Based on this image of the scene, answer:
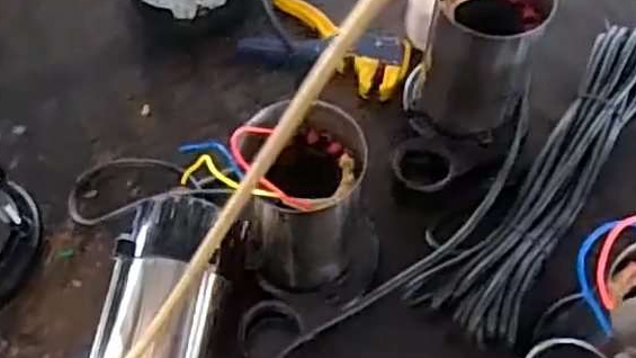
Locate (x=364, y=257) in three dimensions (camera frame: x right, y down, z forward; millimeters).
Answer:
(39, 67, 645)

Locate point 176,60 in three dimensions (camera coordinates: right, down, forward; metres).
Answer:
(-0.149, -0.125, 0.778)

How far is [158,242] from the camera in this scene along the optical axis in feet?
1.951

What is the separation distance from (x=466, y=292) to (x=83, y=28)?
1.579ft

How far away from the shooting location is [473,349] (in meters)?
0.606

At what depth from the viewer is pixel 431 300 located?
0.618m

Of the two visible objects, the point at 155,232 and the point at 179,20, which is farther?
the point at 179,20

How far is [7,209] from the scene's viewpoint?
1.930 feet

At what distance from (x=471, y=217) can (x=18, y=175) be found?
1.396 ft

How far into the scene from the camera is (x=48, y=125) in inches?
29.24

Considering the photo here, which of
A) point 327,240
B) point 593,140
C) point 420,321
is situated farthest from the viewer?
point 593,140

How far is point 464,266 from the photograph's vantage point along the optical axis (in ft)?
2.039

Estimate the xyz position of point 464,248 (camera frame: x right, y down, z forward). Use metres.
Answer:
(0.121, 0.058, 0.629)

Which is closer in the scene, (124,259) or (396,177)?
(124,259)

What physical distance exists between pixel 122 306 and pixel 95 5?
379 millimetres

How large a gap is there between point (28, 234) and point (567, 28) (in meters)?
0.574

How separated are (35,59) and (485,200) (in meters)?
0.478

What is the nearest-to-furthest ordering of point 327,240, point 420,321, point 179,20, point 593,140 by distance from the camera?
1. point 327,240
2. point 420,321
3. point 593,140
4. point 179,20

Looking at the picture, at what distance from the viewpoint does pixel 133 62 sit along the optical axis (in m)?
0.777

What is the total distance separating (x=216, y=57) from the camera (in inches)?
30.53

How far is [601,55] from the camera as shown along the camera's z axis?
0.719 meters

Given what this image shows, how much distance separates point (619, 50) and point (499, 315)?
0.293 metres

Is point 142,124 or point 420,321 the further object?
point 142,124
